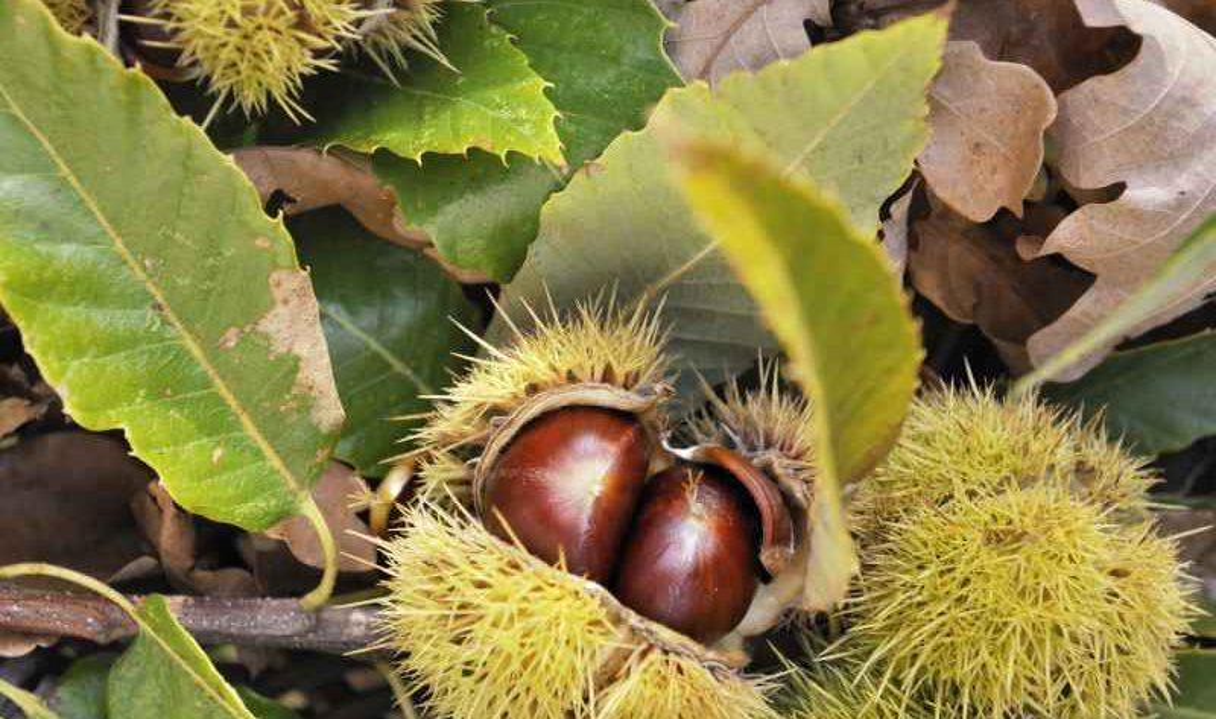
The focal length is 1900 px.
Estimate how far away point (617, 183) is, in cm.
32.4
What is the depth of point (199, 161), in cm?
30.7
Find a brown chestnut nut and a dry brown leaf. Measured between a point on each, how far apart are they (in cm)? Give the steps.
Brown chestnut nut: pixel (570, 487), depth ≈ 30.5 cm
Dry brown leaf: pixel (339, 189), depth ≈ 34.4 cm
Difference across the image ≈ 6.7 cm
Depth difference = 34.4 - 30.5 = 3.9 cm
Total distance = sqrt(difference across the image^2 + depth difference^2) = sqrt(6.7^2 + 3.9^2) = 7.8 cm
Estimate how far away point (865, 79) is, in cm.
29.8
